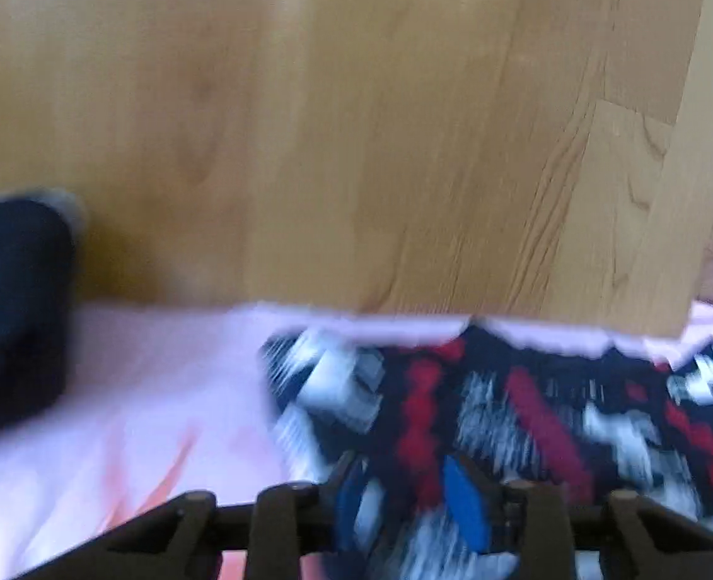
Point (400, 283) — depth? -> 400 millimeters.
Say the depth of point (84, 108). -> 302 millimeters.
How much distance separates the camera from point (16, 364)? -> 205 millimeters.
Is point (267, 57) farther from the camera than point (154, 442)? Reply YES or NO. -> YES.
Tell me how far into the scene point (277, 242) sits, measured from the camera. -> 375 millimeters.
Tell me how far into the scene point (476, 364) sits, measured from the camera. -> 312 millimeters.
